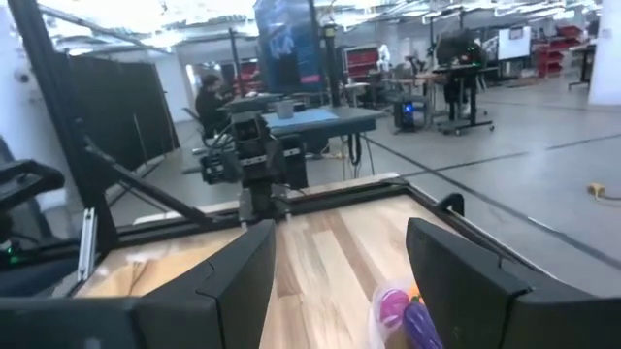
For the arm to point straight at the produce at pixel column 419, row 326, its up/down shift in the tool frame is 0.19 m down.
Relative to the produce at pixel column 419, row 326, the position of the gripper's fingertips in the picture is higher.
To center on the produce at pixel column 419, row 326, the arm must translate right.
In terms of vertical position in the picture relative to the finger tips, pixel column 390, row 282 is further down.
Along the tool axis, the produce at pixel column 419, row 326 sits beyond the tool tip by 0.14 m.
